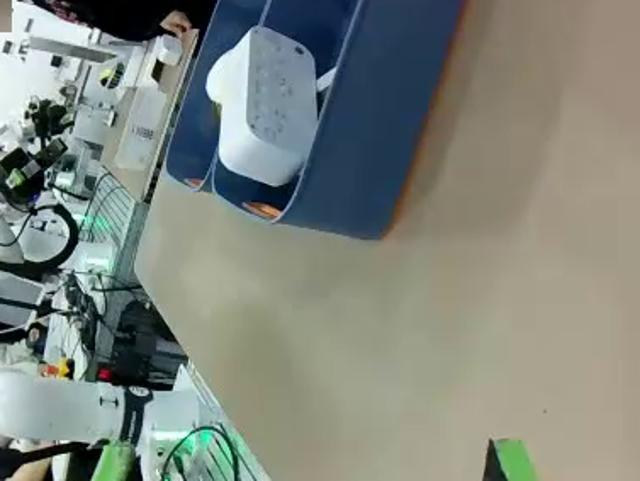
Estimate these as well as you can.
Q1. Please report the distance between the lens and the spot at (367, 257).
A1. 519 mm or so.

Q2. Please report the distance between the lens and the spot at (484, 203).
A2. 413 mm or so.

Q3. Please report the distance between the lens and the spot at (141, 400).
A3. 1056 mm or so.

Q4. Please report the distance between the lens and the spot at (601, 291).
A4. 318 mm or so.

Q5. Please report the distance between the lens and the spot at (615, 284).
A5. 311 mm or so.

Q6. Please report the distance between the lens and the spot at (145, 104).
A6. 2319 mm or so.

